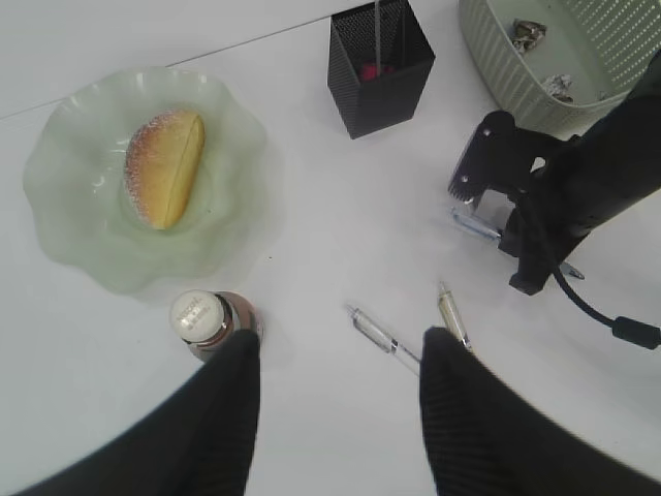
**Question:** The spot at (229,316) or the spot at (385,259), farther from camera?
A: the spot at (229,316) B: the spot at (385,259)
**Answer:** B

**Question:** The spot at (301,463) or the spot at (363,195), farther from camera?
A: the spot at (363,195) B: the spot at (301,463)
**Answer:** A

**Question:** What's the distance from my viewpoint to the spot at (126,361)?
A: 216 millimeters B: 99 millimeters C: 470 millimeters
**Answer:** C

**Question:** What's the distance to the spot at (447,177) from the camera position?
A: 1126 millimeters B: 363 millimeters C: 529 millimeters D: 772 millimeters
**Answer:** C

**Question:** Checking: how far is the spot at (346,386) from the spot at (126,361)?
A: 110 millimeters B: 203 millimeters
**Answer:** B

**Question:** Could you estimate how far the spot at (346,386) is from the camera?
A: 971 millimeters B: 109 millimeters C: 468 millimeters D: 226 millimeters
**Answer:** C

**Question:** What is the true 3D distance from the spot at (385,259) to the spot at (229,316)?
A: 65 millimeters B: 137 millimeters C: 199 millimeters D: 94 millimeters
**Answer:** C

